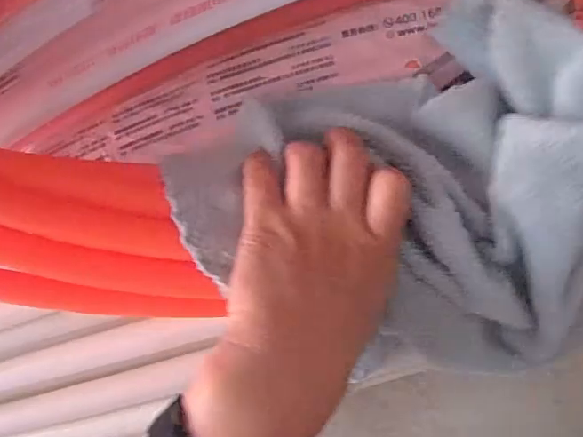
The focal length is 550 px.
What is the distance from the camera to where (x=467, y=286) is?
0.871 feet

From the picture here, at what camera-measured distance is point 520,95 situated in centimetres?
26.5

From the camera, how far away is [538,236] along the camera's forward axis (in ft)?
0.806

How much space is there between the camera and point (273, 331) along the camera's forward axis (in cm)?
22.6

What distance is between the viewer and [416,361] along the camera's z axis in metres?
0.320

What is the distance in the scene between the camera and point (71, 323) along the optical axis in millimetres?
371

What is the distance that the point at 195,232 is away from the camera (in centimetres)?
28.0
